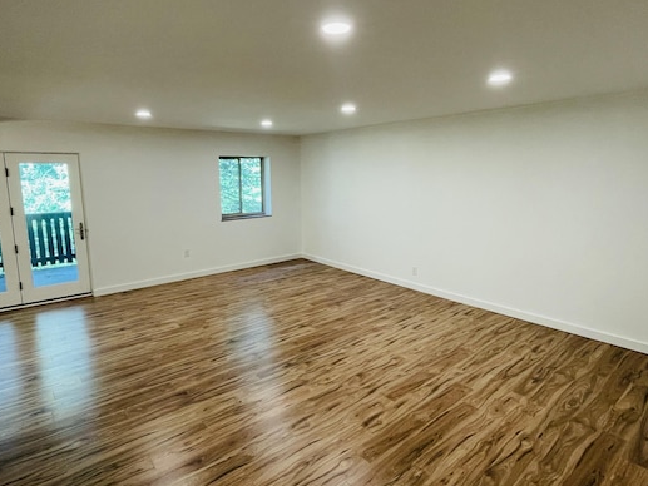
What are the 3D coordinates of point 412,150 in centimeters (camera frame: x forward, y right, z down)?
(502, 126, -131)

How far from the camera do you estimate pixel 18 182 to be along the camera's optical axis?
4442mm

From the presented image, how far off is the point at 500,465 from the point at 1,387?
12.3 ft

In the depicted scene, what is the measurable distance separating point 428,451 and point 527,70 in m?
2.60

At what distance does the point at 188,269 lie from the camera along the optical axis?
600 centimetres

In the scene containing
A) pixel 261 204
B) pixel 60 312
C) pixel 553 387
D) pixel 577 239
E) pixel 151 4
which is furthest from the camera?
pixel 261 204

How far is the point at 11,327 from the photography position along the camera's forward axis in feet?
13.5

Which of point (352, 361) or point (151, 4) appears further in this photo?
point (352, 361)

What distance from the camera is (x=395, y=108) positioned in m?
3.90

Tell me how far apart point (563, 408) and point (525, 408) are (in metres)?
0.27

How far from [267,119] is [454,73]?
2.73 meters

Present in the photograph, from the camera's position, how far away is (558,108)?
3.62 metres

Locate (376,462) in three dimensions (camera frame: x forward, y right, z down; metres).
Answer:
(2.20, 0.31, 1.30)

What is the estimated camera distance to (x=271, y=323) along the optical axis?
13.8ft

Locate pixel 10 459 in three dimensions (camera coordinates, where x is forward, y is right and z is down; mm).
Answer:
(2229, -1902, 1307)

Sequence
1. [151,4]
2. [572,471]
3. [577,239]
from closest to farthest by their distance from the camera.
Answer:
[151,4]
[572,471]
[577,239]

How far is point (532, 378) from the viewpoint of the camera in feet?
9.97

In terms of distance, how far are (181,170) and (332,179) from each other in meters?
2.54

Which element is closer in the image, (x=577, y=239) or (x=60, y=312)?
(x=577, y=239)

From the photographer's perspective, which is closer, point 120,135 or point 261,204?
point 120,135

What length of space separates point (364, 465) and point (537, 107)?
3775mm

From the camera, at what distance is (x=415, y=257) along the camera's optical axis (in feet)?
17.3

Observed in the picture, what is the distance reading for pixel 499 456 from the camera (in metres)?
2.24
